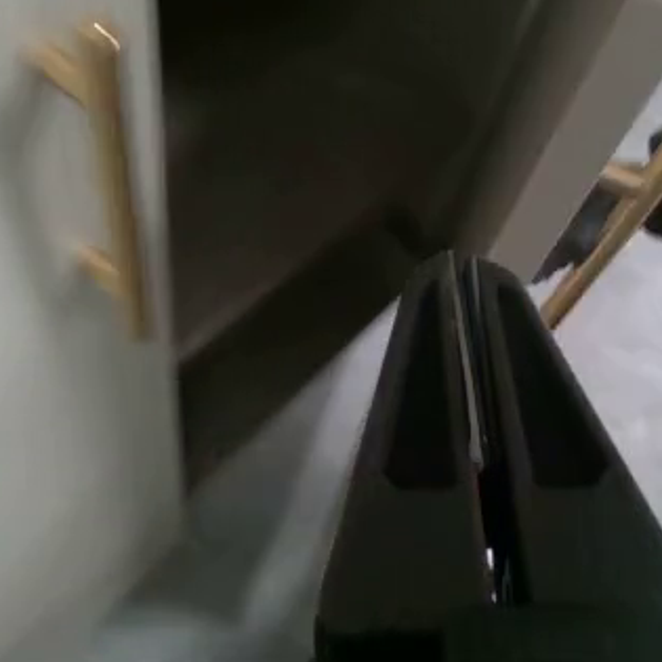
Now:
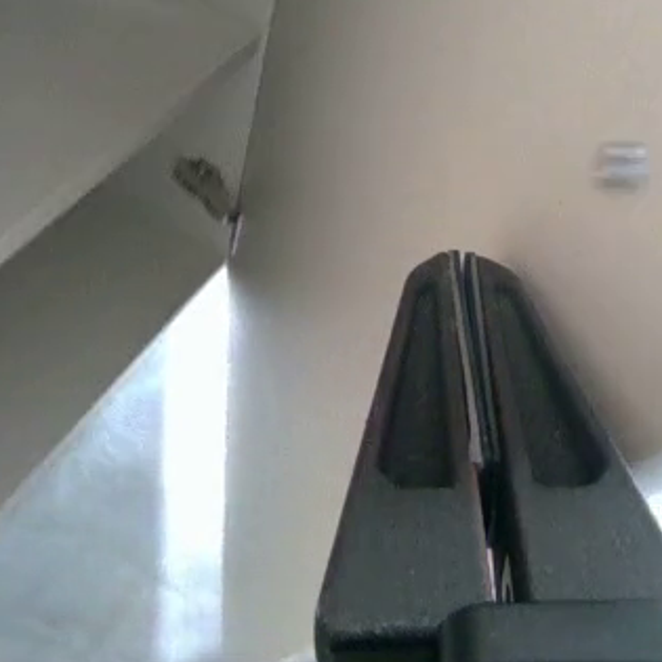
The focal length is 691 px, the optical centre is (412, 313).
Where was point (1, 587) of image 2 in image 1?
[209, 514]
